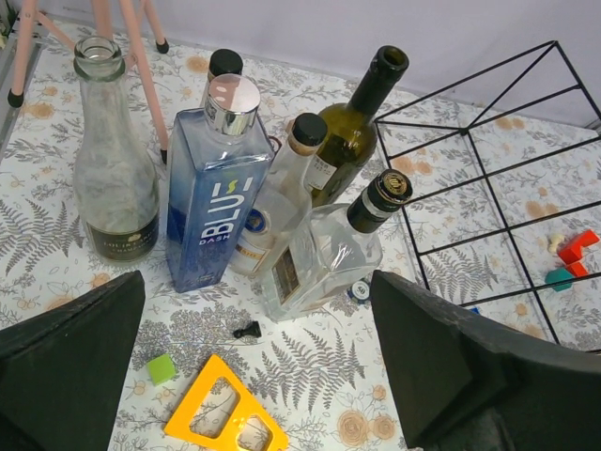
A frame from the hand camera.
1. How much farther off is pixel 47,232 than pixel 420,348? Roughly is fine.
14 in.
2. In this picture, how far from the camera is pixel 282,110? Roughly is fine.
27 in.
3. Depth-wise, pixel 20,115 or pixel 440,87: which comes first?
Pixel 20,115.
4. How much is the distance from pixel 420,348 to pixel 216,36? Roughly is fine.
28 in.
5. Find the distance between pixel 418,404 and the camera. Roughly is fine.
4 in.
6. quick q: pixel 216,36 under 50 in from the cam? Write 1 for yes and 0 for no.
1
